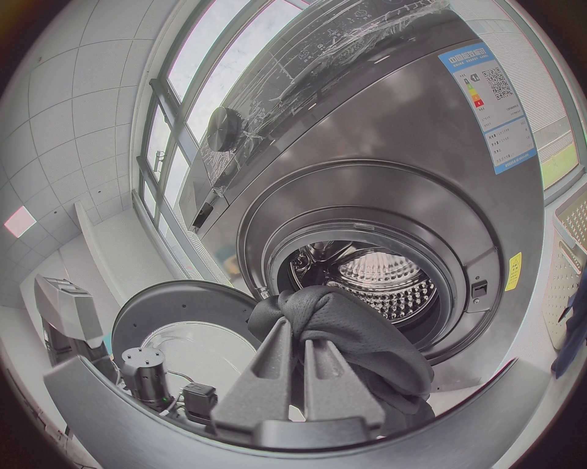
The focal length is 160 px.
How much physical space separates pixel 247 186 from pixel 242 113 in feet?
0.311

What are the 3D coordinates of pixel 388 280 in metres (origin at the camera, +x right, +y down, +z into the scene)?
(0.325, 0.160, 0.483)

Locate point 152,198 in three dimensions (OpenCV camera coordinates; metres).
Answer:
(-2.562, -0.657, 2.243)

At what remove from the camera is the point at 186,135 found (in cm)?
123.5

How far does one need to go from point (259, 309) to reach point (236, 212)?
0.185 metres

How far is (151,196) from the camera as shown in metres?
2.252

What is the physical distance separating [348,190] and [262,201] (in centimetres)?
11.6

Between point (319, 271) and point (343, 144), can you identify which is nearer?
point (343, 144)

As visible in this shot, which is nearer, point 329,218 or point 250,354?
point 329,218

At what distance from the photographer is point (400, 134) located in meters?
0.104

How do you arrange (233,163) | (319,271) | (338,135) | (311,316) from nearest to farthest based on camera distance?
1. (311,316)
2. (338,135)
3. (233,163)
4. (319,271)

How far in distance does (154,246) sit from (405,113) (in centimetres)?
415.4

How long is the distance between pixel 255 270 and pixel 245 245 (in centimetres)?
6.5

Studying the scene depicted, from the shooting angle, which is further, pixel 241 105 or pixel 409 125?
pixel 241 105

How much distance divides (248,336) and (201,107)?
1750 millimetres

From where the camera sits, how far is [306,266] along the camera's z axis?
62.8 centimetres

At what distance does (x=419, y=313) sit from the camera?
0.246 m

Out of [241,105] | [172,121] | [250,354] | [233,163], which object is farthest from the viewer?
[172,121]

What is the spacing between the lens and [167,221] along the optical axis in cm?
225.8

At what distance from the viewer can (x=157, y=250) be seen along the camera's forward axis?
2796 millimetres

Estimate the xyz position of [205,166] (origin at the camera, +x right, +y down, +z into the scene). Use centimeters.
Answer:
(-14.7, -11.2, 23.1)

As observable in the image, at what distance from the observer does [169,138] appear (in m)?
1.380

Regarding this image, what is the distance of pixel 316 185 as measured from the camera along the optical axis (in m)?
0.169
